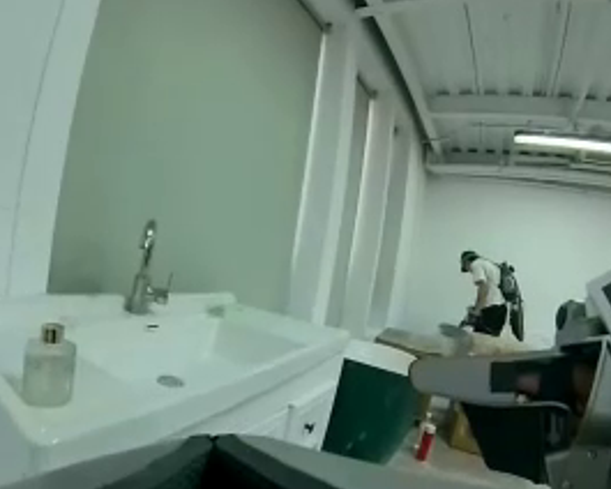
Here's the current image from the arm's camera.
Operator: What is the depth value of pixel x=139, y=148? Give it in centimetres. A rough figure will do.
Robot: It's about 104 cm away.
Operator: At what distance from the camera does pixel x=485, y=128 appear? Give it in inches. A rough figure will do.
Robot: Estimated at 173 in.
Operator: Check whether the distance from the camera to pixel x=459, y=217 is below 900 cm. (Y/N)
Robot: Y.
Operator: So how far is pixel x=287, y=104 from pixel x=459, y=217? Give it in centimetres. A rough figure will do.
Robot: It's about 372 cm.
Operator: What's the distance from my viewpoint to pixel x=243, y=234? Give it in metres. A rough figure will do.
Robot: 1.66 m or so.
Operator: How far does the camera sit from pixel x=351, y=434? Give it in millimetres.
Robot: Approximately 1479 mm.
